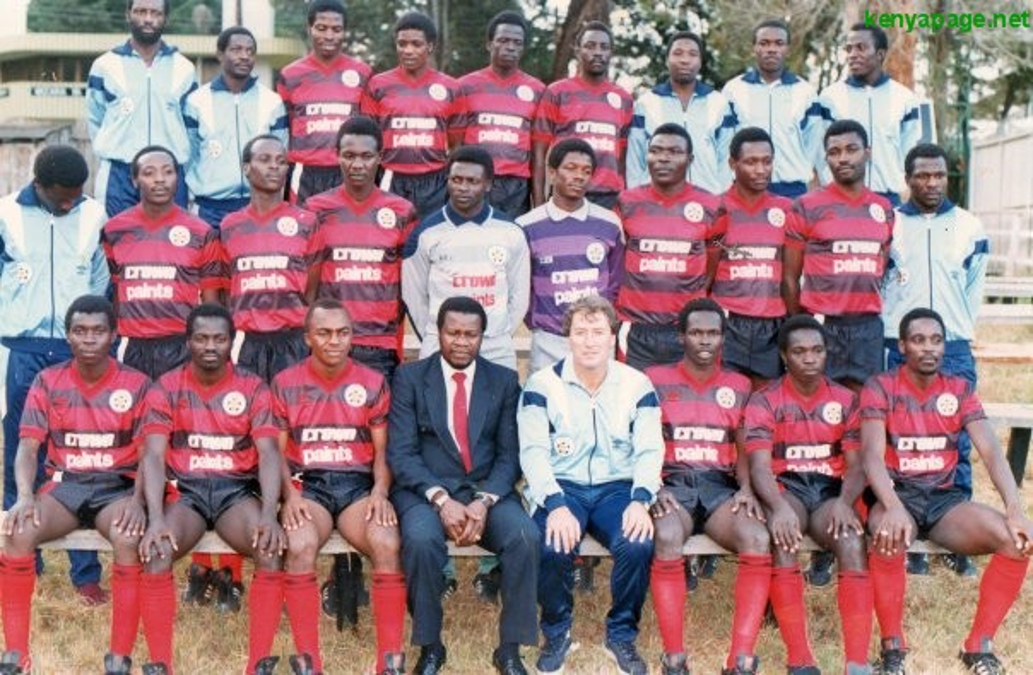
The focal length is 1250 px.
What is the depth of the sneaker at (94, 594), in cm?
609.4
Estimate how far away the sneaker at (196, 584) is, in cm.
612.1
